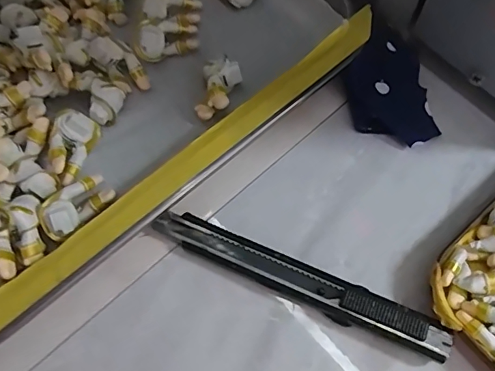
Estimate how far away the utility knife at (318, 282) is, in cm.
18.9
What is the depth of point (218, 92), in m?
0.208
